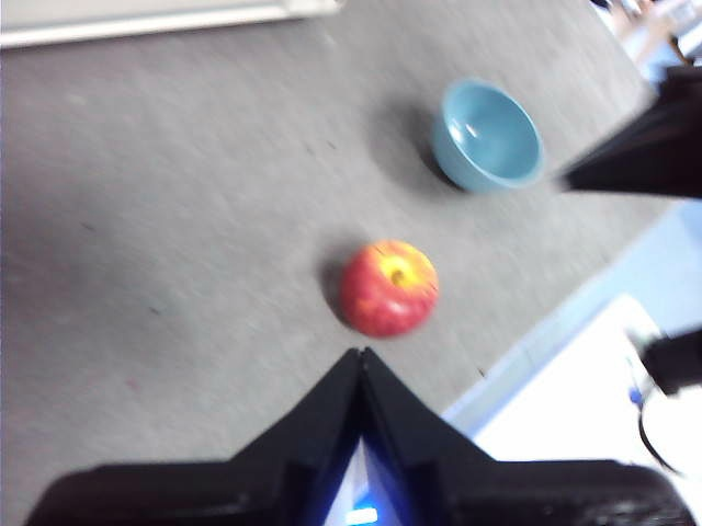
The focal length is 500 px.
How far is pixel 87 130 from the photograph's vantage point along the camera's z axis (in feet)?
1.198

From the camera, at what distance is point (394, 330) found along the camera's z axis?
39.2 cm

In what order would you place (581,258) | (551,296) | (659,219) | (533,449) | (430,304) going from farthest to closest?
(659,219), (581,258), (551,296), (533,449), (430,304)

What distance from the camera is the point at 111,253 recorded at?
1.115 feet

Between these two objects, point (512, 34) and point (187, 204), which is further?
point (512, 34)

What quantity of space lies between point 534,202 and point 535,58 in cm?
24.2

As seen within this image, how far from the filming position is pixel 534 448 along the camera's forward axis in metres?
0.433

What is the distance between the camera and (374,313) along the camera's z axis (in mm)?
380

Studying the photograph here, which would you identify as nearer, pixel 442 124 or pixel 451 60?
pixel 442 124

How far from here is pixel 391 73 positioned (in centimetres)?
53.9

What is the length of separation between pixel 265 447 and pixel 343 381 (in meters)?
0.029

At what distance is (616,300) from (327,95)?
15.41 inches

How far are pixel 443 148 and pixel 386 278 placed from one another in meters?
0.172

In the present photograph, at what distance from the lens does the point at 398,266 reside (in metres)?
0.394

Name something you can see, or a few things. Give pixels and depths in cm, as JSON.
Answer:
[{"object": "bowl", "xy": [490, 134], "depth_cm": 54.5}, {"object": "apple", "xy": [389, 287], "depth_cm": 38.2}]

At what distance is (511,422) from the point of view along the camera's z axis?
1.428 ft

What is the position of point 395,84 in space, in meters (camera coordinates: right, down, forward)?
(0.039, -0.193, 0.537)

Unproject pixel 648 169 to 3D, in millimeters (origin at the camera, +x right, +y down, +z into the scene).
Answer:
(121, -40, 209)
